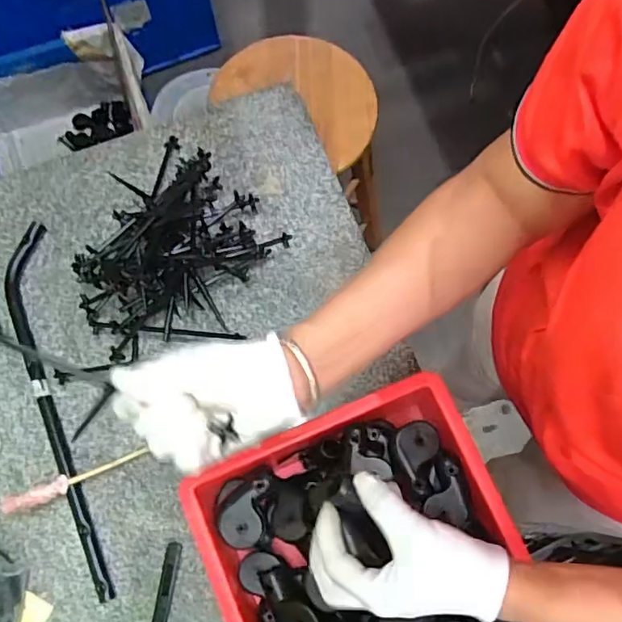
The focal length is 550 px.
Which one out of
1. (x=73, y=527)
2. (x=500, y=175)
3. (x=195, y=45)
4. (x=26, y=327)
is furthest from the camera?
(x=195, y=45)

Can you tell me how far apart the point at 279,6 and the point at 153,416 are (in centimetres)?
176.0

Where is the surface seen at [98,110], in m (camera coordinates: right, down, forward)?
(-0.556, -0.517, 1.510)

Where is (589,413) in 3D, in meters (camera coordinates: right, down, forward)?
(0.189, 0.070, 0.359)

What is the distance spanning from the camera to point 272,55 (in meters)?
0.945

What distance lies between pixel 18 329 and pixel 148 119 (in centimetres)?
89.1

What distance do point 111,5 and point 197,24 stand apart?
0.216 metres

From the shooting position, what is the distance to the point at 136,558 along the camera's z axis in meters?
0.537

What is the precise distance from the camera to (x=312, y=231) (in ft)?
2.134

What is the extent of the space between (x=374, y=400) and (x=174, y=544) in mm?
251

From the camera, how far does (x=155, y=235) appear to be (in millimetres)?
598

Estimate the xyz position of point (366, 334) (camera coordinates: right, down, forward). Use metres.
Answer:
(0.039, 0.018, 0.378)

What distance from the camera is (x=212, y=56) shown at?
161.5 centimetres

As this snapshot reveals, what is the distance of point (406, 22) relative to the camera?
1658 millimetres

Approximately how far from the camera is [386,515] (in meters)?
0.355

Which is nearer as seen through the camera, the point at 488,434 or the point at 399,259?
the point at 399,259

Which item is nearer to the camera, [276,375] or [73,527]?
[276,375]

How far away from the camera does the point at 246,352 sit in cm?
36.2

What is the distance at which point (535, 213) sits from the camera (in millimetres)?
389

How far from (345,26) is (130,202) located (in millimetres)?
1373

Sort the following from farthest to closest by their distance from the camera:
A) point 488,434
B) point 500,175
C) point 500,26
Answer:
point 500,26 → point 488,434 → point 500,175

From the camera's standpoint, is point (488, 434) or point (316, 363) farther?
point (488, 434)

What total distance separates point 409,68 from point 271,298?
1.072 meters
